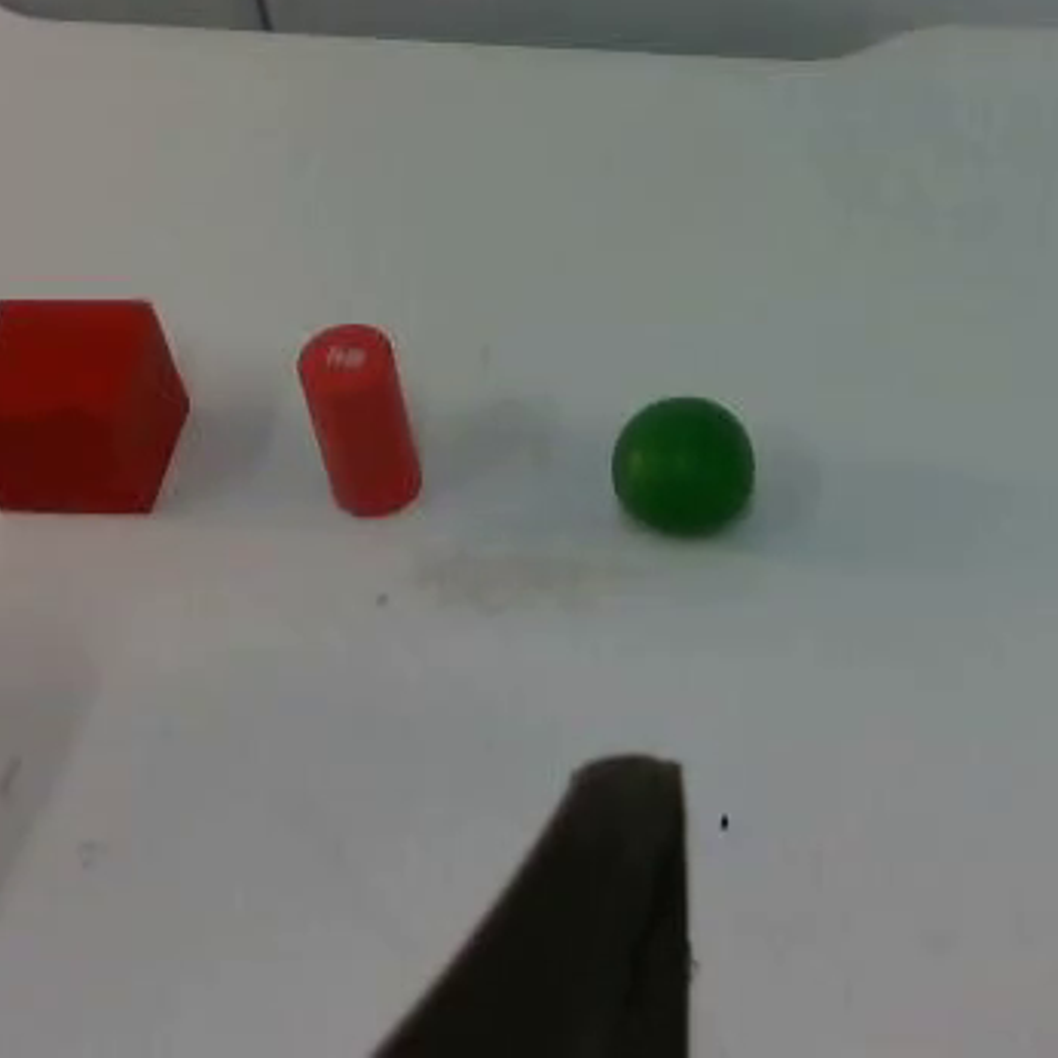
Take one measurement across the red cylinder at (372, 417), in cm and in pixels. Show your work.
Actual size ≈ 2.7 cm
Edge pixels: (316, 431), (405, 409)
Apparent size = sqrt((405 - 316)^2 + (431 - 409)^2) = 92 px
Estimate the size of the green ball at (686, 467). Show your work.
Actual size ≈ 4.3 cm
Edge pixels: (613, 467), (753, 467)
Apparent size = 753 - 613 = 140 px
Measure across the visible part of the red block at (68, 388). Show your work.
Actual size ≈ 6.7 cm
Edge pixels: (68, 301), (68, 512)
Apparent size = 512 - 301 = 211 px
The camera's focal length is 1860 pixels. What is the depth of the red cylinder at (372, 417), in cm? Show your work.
Distance = focal length * actual size / apparent size = 1860 * 2.7 / 92 = 54.6 cm
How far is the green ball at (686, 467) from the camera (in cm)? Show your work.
Distance = focal length * actual size / apparent size = 1860 * 4.3 / 140 = 57.1 cm
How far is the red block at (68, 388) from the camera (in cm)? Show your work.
Distance = focal length * actual size / apparent size = 1860 * 6.7 / 211 = 59.1 cm
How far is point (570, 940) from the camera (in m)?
0.090
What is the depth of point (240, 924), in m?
0.501
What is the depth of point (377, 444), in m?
0.574
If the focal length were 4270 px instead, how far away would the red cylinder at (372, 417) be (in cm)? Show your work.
Distance = focal length * actual size / apparent size = 4270 * 2.7 / 92 = 125.3 cm
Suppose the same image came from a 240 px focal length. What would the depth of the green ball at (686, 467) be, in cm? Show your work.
Distance = focal length * actual size / apparent size = 240 * 4.3 / 140 = 7.4 cm
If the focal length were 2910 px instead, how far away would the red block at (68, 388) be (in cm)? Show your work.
Distance = focal length * actual size / apparent size = 2910 * 6.7 / 211 = 92.4 cm
